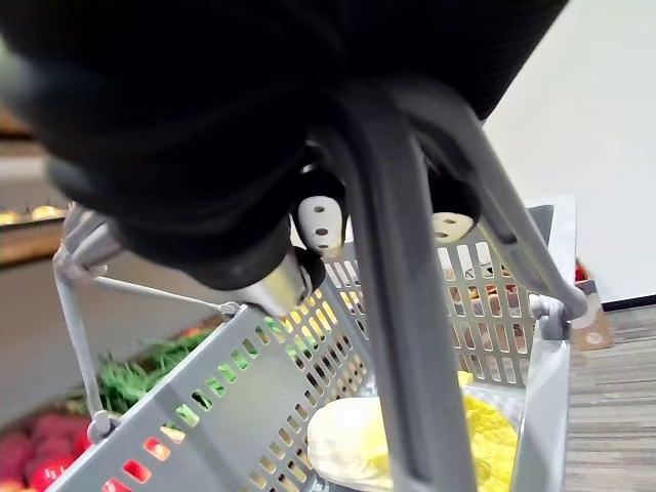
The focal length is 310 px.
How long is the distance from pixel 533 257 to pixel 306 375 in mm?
279

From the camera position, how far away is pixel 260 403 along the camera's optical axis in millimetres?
293

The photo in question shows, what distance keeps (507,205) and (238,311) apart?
24.7cm

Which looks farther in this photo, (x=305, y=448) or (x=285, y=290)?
(x=305, y=448)

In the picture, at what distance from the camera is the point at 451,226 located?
89 mm

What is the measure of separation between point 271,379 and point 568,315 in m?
0.247

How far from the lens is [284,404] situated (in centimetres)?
31.1

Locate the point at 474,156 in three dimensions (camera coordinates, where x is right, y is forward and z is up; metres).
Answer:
(0.036, 0.072, 0.024)

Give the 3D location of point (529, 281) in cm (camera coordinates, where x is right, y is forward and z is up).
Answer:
(7.7, 11.5, -0.9)

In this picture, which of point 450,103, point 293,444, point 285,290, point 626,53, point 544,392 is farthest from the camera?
point 626,53

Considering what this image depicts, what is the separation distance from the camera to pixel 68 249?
8.50 inches

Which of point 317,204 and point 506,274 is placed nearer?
point 317,204

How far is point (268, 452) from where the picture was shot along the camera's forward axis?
0.935ft

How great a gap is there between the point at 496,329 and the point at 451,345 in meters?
0.249

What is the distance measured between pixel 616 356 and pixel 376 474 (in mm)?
1266

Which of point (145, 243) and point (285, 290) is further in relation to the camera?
point (285, 290)

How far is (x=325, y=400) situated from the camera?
1.122 ft

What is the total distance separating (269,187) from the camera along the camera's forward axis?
6.0 cm

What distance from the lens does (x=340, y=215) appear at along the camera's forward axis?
0.083m

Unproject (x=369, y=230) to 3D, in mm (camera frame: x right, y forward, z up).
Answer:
(9, 54, 5)

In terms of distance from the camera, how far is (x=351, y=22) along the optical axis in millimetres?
52

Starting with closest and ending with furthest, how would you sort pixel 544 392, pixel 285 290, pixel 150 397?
1. pixel 285 290
2. pixel 544 392
3. pixel 150 397

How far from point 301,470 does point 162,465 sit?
0.128 metres
